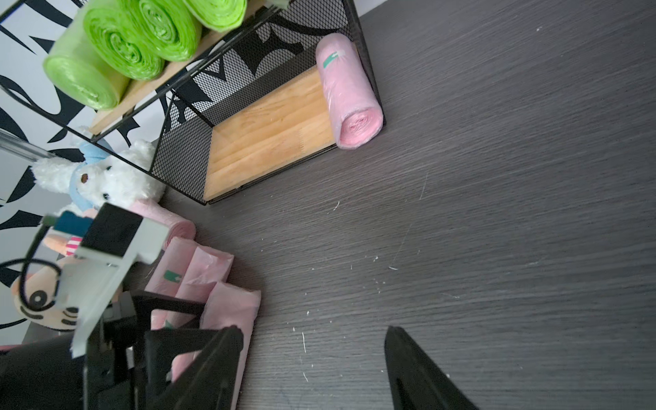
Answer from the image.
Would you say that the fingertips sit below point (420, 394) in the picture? Nope.
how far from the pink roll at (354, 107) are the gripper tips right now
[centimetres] Distance is 19.7 centimetres.
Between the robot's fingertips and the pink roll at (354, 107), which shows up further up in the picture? The pink roll at (354, 107) is further up in the picture.
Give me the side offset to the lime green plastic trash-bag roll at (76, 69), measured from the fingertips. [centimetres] Best guess: 20.1 centimetres left.
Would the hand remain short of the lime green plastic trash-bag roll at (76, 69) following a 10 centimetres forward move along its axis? Yep.
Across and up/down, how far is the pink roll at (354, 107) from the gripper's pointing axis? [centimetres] The gripper should go 3.5 centimetres right and 6.9 centimetres up.
